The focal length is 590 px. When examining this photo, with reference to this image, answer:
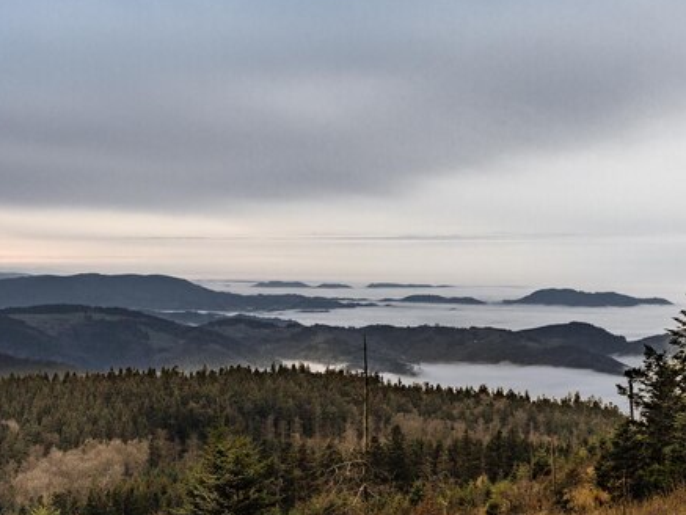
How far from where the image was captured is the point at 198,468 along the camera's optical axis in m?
22.1

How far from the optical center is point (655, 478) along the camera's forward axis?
18.3 m

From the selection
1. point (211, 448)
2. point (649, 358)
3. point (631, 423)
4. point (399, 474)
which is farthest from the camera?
point (399, 474)

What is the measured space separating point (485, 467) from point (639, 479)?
54.3 m

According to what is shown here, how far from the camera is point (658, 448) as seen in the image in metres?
22.4

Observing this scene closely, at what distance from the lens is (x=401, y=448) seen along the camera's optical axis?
66338 mm

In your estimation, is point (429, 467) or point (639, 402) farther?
point (429, 467)

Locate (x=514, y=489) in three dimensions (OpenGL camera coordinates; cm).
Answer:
(963, -1302, -3188)

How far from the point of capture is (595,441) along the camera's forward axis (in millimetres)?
42198

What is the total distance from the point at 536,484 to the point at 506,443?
4888cm

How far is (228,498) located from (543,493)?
15989 millimetres

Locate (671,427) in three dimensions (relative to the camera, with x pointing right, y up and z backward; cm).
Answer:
(1375, -714, -2355)

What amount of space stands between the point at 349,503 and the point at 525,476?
2393cm

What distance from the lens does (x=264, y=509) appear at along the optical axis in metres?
19.7

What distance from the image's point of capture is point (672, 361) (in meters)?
28.5

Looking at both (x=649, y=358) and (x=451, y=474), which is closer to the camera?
(x=649, y=358)

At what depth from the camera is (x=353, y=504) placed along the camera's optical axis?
66.0 ft

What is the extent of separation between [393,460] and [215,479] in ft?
157

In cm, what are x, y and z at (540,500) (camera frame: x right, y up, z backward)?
(905, -1109, -2584)

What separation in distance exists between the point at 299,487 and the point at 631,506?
59043 mm

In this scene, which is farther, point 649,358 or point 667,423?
point 649,358

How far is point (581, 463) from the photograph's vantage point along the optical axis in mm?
38981

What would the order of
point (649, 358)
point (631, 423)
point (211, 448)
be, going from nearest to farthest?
point (211, 448) → point (631, 423) → point (649, 358)
